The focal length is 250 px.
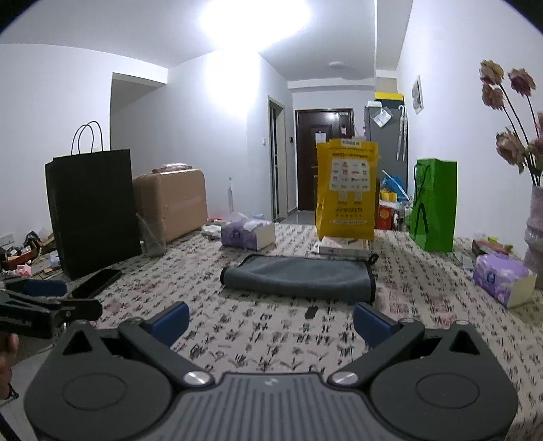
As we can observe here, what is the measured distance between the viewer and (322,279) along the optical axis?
0.483 m

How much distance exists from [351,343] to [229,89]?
339.3 cm

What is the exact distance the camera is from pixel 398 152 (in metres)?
2.778

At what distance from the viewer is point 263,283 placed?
0.465 metres

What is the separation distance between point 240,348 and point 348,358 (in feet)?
0.470

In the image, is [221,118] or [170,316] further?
[221,118]

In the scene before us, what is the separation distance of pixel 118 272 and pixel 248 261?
32.8cm

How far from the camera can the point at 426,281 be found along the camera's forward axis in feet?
1.540

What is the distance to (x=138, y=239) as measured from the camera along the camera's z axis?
2.263ft

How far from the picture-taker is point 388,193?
2.473m

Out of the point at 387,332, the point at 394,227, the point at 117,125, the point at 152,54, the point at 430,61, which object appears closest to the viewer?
the point at 387,332

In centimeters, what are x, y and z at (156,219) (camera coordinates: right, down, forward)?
(-35.9, -7.7, 72.1)

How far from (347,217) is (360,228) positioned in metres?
0.059

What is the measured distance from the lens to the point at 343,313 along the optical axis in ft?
1.284

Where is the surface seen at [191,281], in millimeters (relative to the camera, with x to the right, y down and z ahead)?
(-175, 79, 525)

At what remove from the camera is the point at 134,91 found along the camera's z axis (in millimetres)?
3047

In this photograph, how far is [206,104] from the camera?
2970 mm

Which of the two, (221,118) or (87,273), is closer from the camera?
(87,273)

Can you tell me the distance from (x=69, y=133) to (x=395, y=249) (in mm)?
3059

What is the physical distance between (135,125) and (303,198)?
3540 millimetres

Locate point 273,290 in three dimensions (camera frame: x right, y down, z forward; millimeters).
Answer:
(2, 84, 460)

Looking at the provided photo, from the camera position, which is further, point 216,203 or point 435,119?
point 216,203

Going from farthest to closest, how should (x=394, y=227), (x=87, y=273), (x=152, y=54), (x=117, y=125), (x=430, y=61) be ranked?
1. (x=117, y=125)
2. (x=152, y=54)
3. (x=394, y=227)
4. (x=430, y=61)
5. (x=87, y=273)
